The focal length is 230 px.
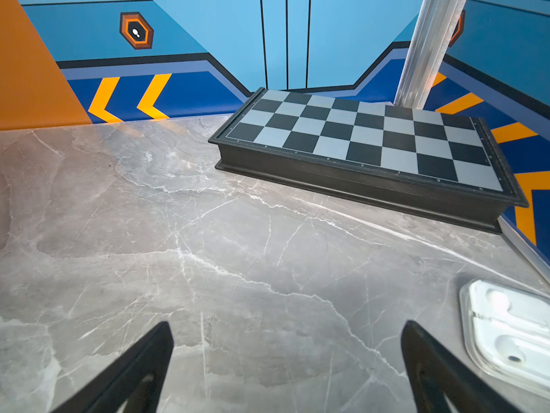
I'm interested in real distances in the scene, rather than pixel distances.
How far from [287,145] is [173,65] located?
27.0 centimetres

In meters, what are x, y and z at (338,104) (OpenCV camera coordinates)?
(0.093, -0.139, 0.329)

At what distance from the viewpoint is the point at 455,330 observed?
166mm

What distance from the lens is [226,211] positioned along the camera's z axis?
25.4 centimetres

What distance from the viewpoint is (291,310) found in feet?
0.60

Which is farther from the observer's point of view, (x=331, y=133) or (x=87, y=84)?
(x=87, y=84)

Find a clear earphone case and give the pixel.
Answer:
[519,336]

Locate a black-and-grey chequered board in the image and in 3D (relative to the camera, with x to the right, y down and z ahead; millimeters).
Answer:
(363, 144), at (104, -68, 262)

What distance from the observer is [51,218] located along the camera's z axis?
0.26 m

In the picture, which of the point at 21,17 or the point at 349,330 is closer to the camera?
the point at 349,330

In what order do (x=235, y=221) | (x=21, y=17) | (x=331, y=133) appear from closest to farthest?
(x=235, y=221) < (x=331, y=133) < (x=21, y=17)

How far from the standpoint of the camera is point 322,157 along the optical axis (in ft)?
0.81

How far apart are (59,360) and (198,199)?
15.8 centimetres

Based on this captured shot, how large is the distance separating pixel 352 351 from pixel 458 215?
0.549 feet

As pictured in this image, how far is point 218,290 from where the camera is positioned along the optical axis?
19.6cm

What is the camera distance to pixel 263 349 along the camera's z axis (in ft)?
0.55

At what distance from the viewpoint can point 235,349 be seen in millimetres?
168

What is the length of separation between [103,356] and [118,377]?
136mm

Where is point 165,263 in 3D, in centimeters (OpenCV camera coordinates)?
(-9.8, 4.8, 21.6)
